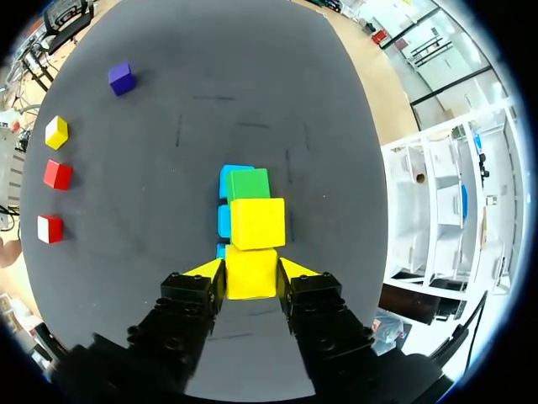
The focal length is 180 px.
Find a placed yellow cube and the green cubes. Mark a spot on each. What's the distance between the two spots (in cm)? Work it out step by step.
Placed yellow cube: at (258, 222), depth ≈ 10.4 cm
Green cubes: at (250, 182), depth ≈ 13.6 cm
Offset across the image ≈ 2.7 cm
Depth offset = 13.6 - 10.4 = 3.2 cm
Distance = √(offset across the image² + depth offset²) = √(2.7² + 3.2²) = 4.2 cm
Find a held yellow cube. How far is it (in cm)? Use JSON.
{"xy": [250, 285], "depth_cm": 10.4}
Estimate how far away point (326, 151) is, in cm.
23.2
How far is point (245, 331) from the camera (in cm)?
17.6
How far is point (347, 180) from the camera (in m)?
0.239
